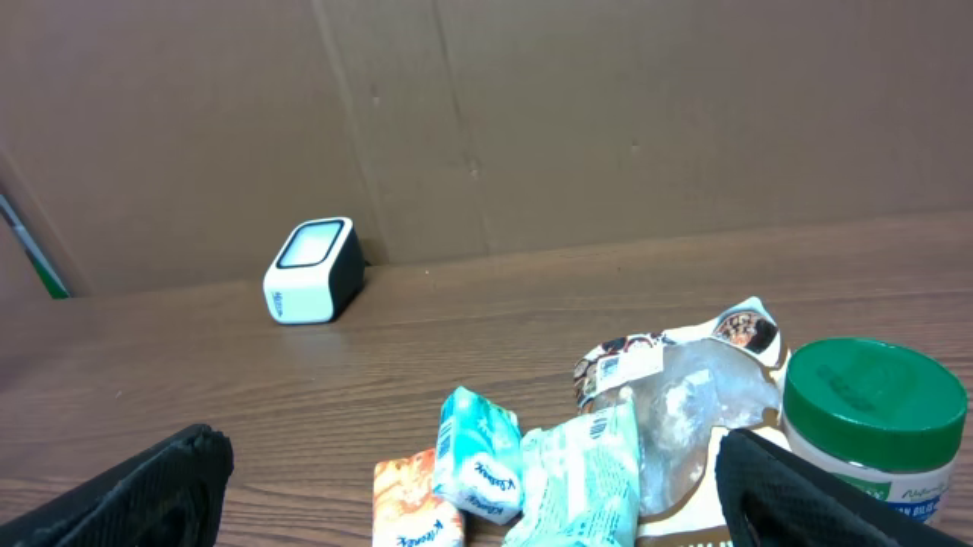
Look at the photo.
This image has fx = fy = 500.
Q1. From the camera's view, would pushing the packet located at column 478, row 476 on its left side make it slide toward the green-lidded jar located at column 873, row 397? Format: JSON
A1. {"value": "yes"}

Q2. If the green-lidded jar located at column 873, row 397 stays put and the packet located at column 478, row 476 is nudged sideways toward it, is the packet located at column 478, row 476 nudged left or right? Format: JSON
A2. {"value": "right"}

